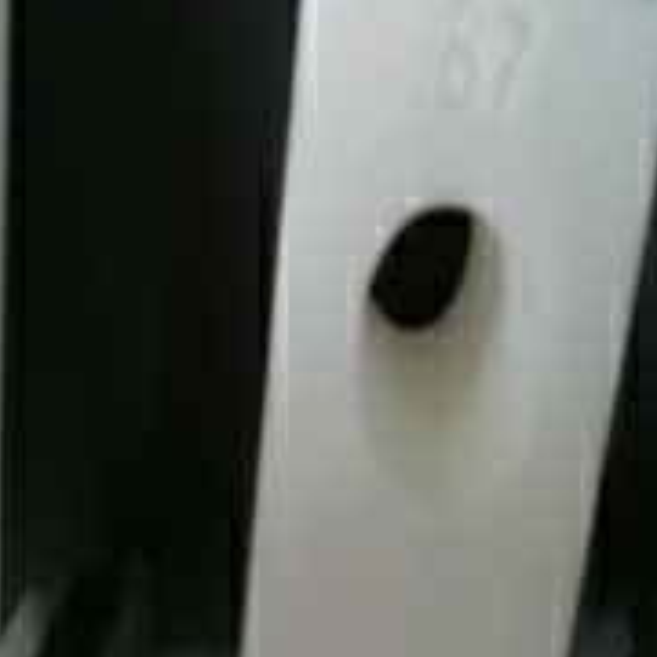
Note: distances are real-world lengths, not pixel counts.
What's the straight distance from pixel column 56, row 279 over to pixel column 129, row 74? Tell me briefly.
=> I get 1.9 centimetres.
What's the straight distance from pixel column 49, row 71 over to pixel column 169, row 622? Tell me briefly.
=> I get 4.8 centimetres.
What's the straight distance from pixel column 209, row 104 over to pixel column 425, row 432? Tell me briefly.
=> I get 3.8 centimetres.
